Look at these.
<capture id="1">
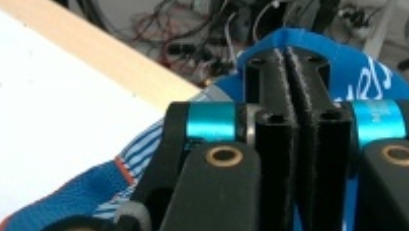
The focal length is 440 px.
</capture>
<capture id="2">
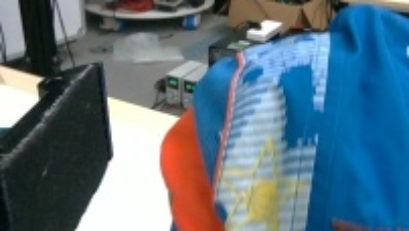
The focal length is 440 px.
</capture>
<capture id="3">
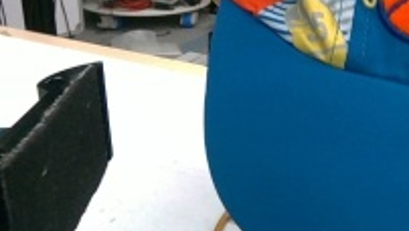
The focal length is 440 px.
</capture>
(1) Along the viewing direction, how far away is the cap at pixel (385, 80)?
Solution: 16cm
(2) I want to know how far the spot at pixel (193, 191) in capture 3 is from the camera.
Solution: 37cm
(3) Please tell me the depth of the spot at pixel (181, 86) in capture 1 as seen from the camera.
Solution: 57cm
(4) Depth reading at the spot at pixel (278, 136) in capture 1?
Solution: 8cm
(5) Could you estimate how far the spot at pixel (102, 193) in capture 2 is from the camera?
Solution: 51cm
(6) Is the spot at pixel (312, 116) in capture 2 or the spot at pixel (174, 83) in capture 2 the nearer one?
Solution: The spot at pixel (312, 116) in capture 2
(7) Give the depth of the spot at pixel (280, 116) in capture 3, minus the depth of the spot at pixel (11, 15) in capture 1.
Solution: -47cm
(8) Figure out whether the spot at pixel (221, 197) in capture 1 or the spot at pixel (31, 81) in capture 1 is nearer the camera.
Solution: The spot at pixel (221, 197) in capture 1
